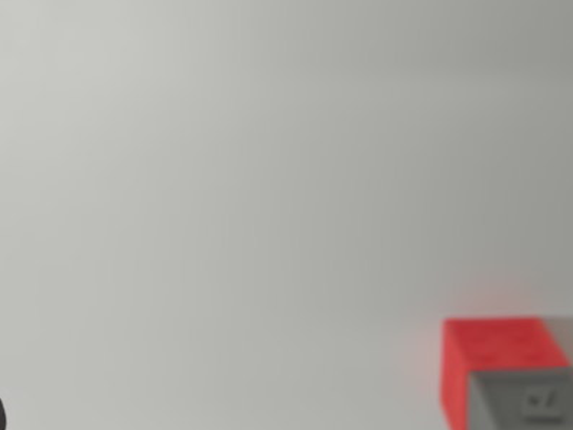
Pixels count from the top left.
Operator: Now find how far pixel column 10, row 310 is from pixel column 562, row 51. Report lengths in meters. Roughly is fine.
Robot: 0.33 m.
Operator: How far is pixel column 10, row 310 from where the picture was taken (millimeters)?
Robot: 413 mm.
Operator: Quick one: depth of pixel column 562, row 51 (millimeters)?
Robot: 371 mm.
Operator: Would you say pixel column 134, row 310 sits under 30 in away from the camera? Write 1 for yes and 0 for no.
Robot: 1
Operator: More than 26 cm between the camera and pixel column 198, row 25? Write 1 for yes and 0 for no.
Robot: 1
